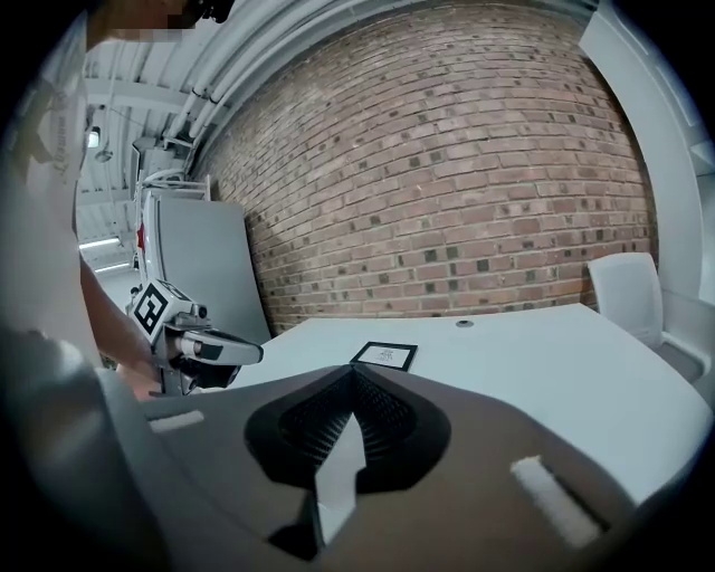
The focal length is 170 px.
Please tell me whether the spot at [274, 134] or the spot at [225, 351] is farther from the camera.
the spot at [274, 134]
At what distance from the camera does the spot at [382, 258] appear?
around 25.9 inches
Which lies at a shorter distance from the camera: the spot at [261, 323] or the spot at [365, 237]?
the spot at [365, 237]
